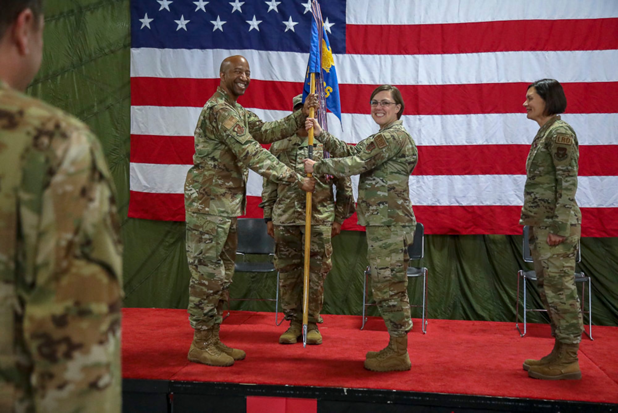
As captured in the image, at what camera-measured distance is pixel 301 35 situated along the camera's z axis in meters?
5.29

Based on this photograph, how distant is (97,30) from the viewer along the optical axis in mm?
5531

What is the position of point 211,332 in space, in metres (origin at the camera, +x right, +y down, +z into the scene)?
(-0.64, 0.82, 3.53)

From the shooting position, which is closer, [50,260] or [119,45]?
[50,260]

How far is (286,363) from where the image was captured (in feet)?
11.5

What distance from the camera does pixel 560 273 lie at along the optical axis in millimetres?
3256

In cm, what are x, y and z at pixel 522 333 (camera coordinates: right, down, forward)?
(186, 111, 469)

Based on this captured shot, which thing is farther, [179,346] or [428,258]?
[428,258]

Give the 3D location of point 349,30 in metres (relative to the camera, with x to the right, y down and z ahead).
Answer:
(0.39, -1.72, 5.25)

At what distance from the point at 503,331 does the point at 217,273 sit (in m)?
2.78

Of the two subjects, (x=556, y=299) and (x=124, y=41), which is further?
(x=124, y=41)

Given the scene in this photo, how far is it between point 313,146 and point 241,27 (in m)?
2.11

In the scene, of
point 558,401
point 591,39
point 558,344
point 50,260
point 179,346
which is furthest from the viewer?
point 591,39

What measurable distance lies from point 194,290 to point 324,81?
1793 millimetres

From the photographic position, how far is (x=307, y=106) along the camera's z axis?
377 cm

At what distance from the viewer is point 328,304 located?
5.44m

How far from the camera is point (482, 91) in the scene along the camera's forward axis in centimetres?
513

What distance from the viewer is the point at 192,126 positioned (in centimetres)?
542

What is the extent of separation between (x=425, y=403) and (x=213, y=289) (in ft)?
4.74

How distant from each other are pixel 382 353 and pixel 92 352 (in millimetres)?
2775

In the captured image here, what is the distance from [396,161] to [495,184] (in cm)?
205

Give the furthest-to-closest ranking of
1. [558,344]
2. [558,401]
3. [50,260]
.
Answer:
[558,344], [558,401], [50,260]

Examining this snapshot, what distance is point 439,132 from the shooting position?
518cm
